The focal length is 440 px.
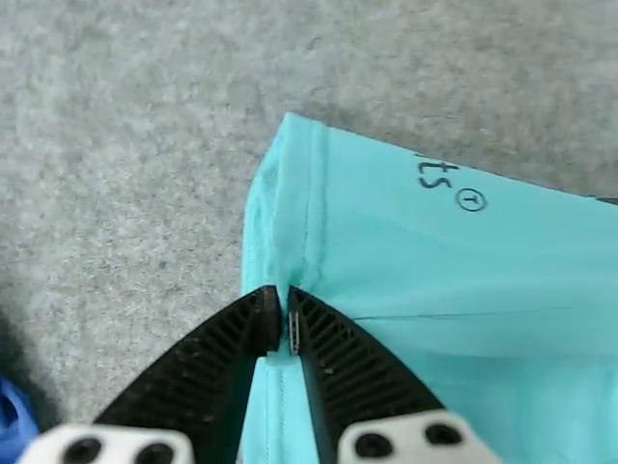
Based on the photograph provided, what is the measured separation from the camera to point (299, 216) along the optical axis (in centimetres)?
16.0

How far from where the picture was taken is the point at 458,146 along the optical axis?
21.3 cm

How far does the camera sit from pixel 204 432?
0.08m

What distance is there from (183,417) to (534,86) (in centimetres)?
21.2

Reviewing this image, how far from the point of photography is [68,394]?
8.72 inches

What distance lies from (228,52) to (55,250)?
0.13m

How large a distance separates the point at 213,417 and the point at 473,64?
0.20 meters

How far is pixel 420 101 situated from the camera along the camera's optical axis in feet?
0.69

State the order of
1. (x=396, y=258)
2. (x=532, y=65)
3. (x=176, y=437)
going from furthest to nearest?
(x=532, y=65) → (x=396, y=258) → (x=176, y=437)

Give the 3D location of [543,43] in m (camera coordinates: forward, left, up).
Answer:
(0.208, -0.116, 0.087)

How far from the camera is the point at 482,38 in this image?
20.7cm

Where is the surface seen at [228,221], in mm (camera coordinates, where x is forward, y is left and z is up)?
(214, 33, 3)

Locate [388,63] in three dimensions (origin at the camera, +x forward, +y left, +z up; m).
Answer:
(0.211, -0.044, 0.079)

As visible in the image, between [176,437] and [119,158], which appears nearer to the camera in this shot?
[176,437]

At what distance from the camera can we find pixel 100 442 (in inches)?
2.87

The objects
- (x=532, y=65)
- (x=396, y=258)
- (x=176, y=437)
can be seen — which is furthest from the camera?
(x=532, y=65)

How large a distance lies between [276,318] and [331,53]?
14.4 cm

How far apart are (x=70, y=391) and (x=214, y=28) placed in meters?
0.19

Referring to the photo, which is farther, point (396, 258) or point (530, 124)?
point (530, 124)

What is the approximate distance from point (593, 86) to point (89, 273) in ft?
0.85

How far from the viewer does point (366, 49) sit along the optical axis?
0.21 meters

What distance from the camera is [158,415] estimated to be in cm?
8.2

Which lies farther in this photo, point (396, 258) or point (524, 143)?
point (524, 143)
